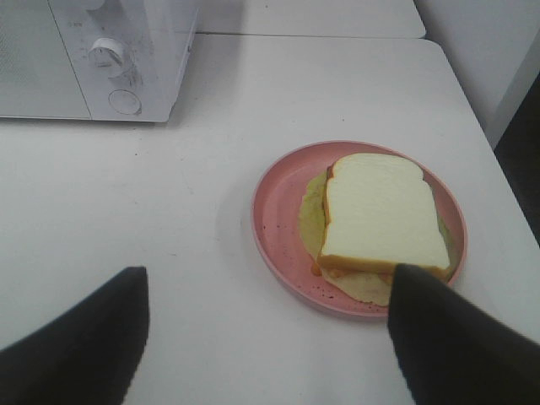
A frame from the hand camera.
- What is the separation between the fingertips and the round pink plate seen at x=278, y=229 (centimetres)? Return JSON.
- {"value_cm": 30.6}
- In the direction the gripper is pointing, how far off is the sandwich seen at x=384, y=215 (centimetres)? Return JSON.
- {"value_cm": 24.5}
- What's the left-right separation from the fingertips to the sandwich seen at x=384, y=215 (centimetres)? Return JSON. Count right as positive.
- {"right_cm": 10.9}
